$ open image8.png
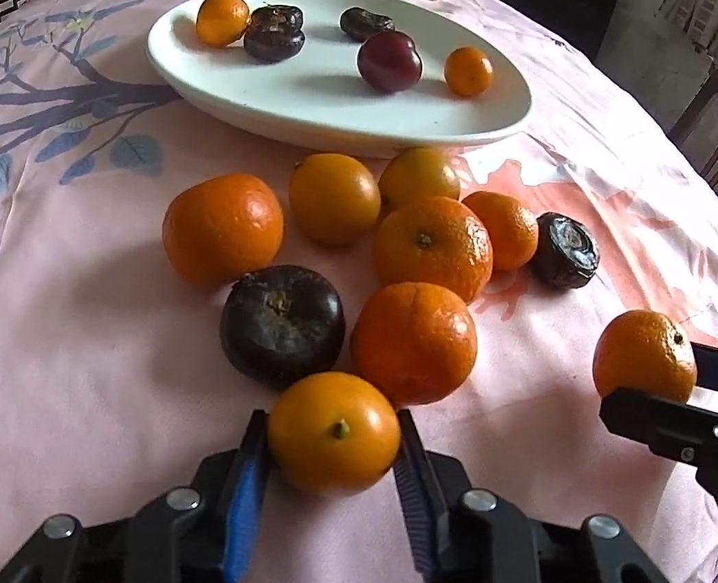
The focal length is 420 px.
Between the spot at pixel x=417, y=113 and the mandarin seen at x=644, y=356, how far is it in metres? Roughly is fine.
0.19 m
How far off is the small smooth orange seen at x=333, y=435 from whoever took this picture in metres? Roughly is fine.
0.09 m
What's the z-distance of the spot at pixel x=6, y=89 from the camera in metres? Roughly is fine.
0.21 m
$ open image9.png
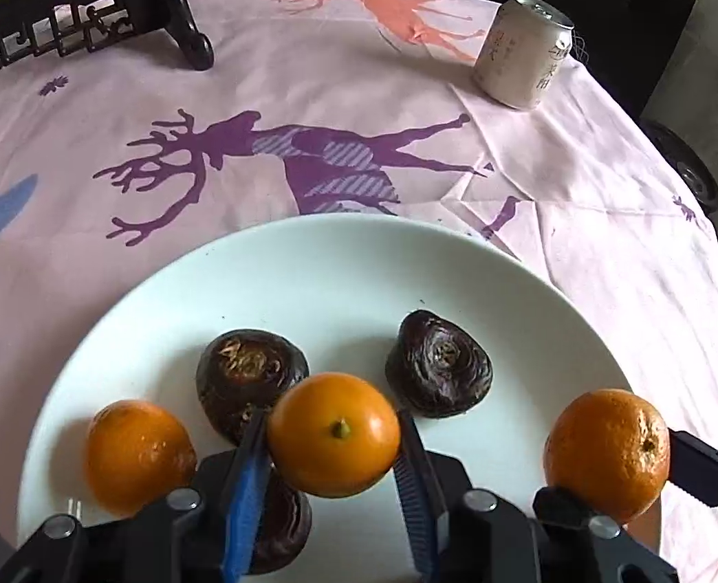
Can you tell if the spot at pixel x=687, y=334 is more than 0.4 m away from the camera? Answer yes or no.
no
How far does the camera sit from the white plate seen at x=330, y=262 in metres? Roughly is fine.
0.17 m
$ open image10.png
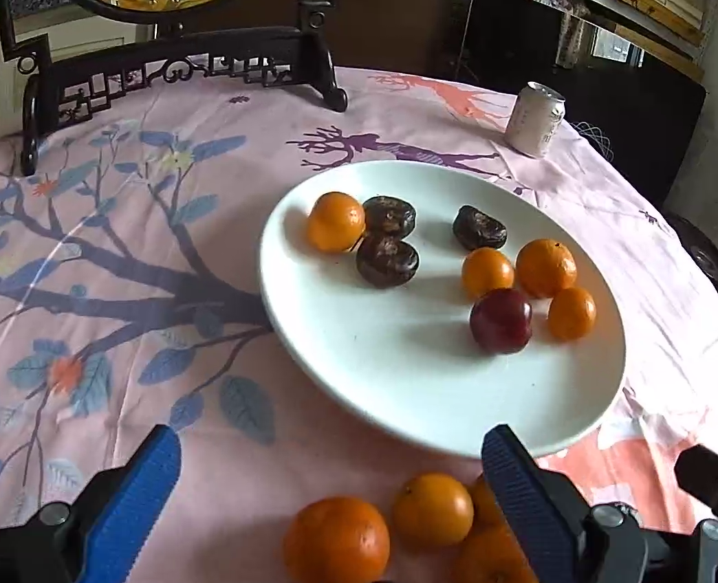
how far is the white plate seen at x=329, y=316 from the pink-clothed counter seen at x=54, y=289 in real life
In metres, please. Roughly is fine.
0.19 m
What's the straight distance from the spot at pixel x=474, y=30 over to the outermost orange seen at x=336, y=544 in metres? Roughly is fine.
1.20 m
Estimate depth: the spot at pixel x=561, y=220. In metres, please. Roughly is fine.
0.39 m
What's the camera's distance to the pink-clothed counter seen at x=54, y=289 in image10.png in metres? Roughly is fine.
0.24 m
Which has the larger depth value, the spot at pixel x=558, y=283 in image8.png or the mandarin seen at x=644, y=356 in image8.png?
the spot at pixel x=558, y=283 in image8.png
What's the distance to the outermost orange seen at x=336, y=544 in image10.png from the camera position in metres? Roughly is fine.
0.14 m
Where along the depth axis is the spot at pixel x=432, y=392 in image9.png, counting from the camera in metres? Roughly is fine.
0.15 m
